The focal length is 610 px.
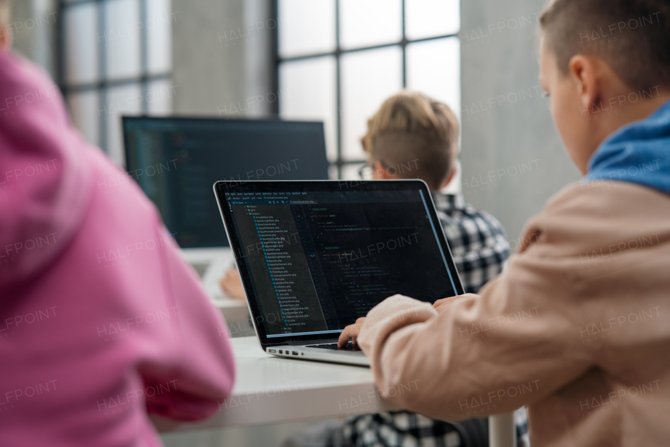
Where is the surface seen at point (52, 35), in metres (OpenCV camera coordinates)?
(-1.99, -1.33, 4.33)

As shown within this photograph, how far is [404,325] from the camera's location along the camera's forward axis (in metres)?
0.74

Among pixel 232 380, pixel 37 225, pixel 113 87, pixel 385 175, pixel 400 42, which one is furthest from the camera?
pixel 113 87

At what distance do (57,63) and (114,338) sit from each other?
14.6 ft

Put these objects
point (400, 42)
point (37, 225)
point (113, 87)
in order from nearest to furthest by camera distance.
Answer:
point (37, 225)
point (400, 42)
point (113, 87)

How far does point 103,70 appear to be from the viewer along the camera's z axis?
163 inches

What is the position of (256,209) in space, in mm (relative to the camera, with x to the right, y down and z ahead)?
(-115, -21, 899)

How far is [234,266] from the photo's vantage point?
1850 mm

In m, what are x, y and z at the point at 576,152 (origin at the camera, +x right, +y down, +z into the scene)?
(0.30, -0.09, 0.76)

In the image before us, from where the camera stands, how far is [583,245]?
0.59 m

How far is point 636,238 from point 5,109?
0.54 m

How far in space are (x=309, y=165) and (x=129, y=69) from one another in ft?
8.54

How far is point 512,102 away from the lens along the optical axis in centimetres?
218

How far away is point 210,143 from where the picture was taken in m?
1.79

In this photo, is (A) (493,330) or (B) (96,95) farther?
(B) (96,95)

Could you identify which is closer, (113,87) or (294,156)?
(294,156)

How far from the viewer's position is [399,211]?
3.28ft

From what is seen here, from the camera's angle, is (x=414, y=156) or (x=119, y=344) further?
(x=414, y=156)

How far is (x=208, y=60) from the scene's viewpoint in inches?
125

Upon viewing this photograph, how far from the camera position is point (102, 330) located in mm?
442

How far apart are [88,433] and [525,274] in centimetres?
42

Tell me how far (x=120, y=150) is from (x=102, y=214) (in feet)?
12.5

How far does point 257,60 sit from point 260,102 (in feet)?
0.74
